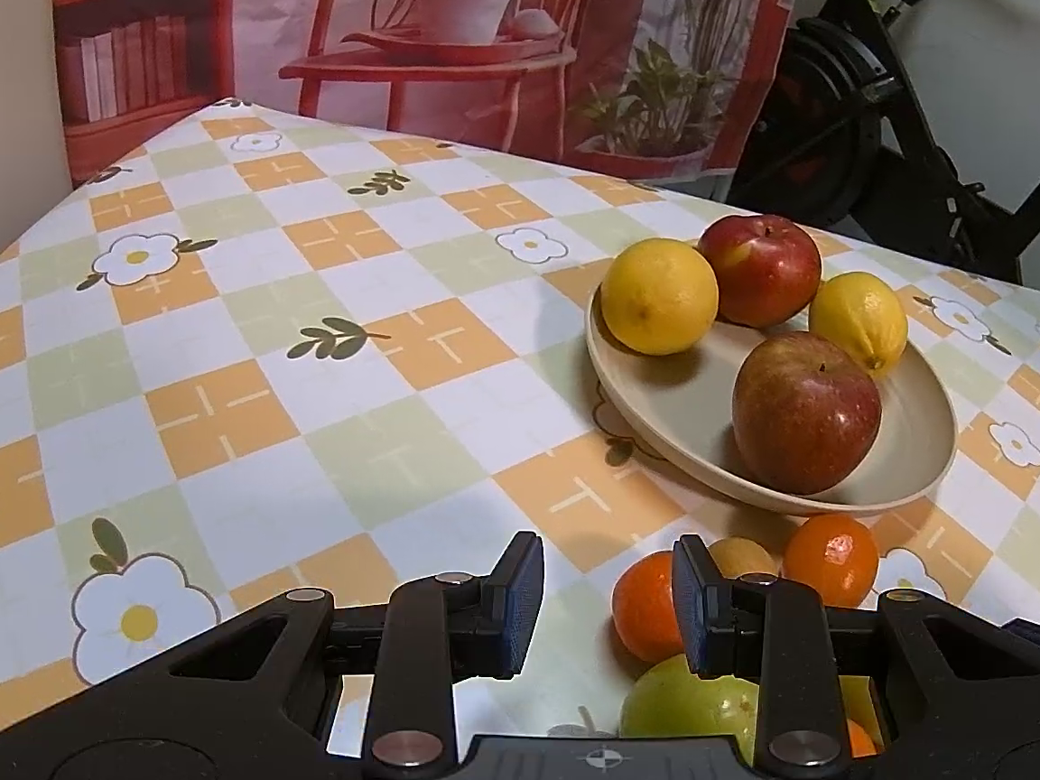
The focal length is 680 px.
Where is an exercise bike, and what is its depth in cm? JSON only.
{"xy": [817, 164], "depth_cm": 133.2}
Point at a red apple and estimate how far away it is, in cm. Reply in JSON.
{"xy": [802, 404], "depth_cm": 25.0}
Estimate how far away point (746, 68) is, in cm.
118.8
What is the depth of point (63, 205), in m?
0.332
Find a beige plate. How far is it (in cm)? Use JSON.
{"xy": [672, 401], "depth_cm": 31.2}
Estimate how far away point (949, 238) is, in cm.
113.7
